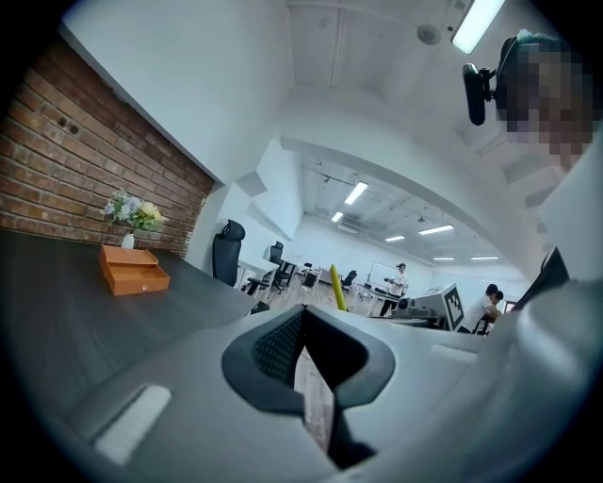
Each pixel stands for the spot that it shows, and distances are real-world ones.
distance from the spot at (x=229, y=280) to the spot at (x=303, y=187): 3.64 m
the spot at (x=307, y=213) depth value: 5.01 m
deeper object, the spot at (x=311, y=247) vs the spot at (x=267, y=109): the spot at (x=311, y=247)
